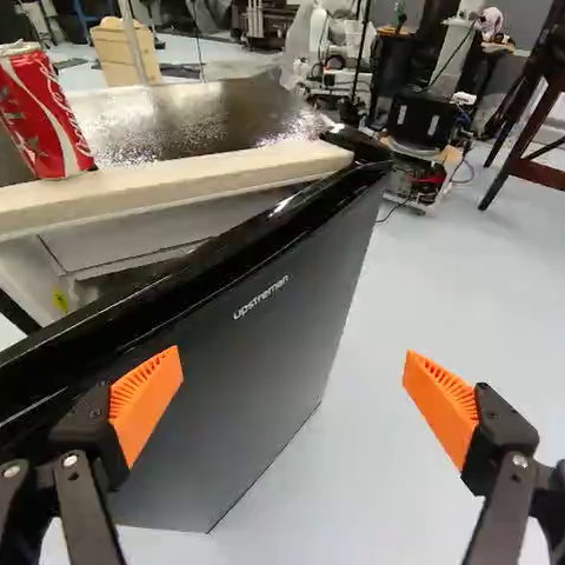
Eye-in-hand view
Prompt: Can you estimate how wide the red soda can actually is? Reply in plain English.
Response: About 5.7 cm across.

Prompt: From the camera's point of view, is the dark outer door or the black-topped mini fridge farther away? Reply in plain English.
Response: the black-topped mini fridge

